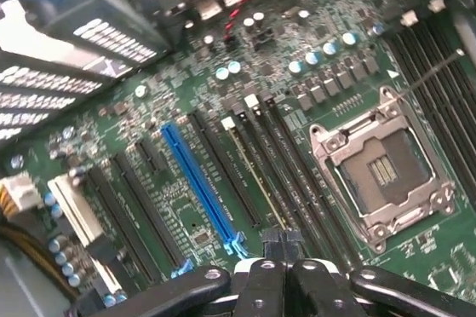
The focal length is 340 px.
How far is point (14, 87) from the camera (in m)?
0.157
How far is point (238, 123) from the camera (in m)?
0.231
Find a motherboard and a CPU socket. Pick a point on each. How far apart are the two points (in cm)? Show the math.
Motherboard: at (308, 117), depth ≈ 23.5 cm
CPU socket: at (380, 164), depth ≈ 23.5 cm
Gap across the image ≈ 6.0 cm
Depth gap = 23.5 - 23.5 = 0.0 cm
Distance = √(gap across the image² + depth gap²) = √(6.0² + 0.0²) = 6.0 cm
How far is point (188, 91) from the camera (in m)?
0.234
